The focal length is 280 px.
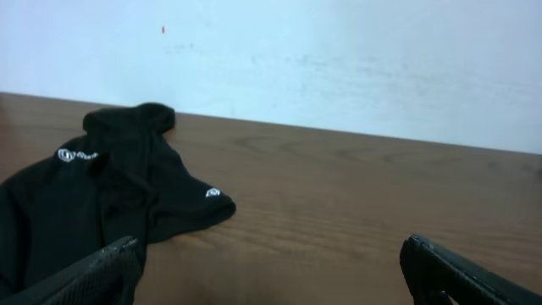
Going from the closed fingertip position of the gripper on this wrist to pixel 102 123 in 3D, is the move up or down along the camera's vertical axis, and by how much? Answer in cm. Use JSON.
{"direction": "up", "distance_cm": 8.4}

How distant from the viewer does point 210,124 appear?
0.578 m

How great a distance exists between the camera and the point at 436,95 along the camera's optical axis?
23.27 inches

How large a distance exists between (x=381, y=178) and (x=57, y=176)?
0.492m

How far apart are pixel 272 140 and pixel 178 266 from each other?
32.0cm

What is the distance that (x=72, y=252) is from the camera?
26.4cm

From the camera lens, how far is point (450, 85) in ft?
1.907

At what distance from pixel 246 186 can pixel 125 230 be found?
0.562ft

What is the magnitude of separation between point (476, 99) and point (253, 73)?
489mm

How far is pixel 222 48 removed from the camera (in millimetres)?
540

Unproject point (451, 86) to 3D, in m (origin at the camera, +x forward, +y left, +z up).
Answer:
(0.581, -0.381, 0.141)

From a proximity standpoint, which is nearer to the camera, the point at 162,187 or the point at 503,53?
the point at 162,187

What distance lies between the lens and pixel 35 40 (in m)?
0.532

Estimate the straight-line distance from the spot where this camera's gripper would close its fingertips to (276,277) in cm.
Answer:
21.9

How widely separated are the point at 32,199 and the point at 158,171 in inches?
5.57

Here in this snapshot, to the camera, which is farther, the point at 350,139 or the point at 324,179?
the point at 350,139

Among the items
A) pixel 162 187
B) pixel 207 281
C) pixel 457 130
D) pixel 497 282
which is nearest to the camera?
pixel 497 282

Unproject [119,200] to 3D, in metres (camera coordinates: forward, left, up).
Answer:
(0.315, 0.177, -0.055)

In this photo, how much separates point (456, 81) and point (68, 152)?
28.62 inches

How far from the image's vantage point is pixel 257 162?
1.565 ft

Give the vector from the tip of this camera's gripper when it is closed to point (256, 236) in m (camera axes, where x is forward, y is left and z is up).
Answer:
(0.240, 0.020, -0.068)

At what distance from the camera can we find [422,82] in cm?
57.6

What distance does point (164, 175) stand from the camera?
384mm

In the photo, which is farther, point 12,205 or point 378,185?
point 378,185

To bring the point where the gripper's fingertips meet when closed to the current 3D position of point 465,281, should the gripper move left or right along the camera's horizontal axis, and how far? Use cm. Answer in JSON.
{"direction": "right", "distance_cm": 4.8}

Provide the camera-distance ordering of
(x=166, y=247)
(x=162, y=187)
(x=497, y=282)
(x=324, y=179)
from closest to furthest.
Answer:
(x=497, y=282)
(x=166, y=247)
(x=162, y=187)
(x=324, y=179)

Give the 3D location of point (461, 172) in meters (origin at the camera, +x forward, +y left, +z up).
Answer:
(0.545, -0.376, -0.039)
